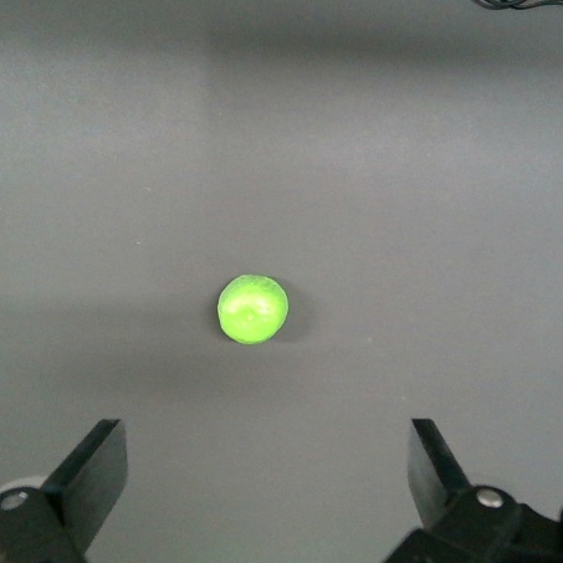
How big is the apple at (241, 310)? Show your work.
Physical span ≈ 7.6 cm
Opposite edges: (216, 310), (288, 310)
Apparent span = 288 - 216 = 72 px
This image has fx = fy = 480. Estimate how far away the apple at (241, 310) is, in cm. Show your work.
Distance = focal length × physical span / apparent span = 480 × 7.6 / 72 = 50.7 cm
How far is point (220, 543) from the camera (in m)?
0.617
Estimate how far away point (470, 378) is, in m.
0.578
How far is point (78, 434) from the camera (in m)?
0.595
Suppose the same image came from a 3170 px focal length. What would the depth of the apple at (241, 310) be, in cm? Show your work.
Distance = focal length × physical span / apparent span = 3170 × 7.6 / 72 = 334.6 cm
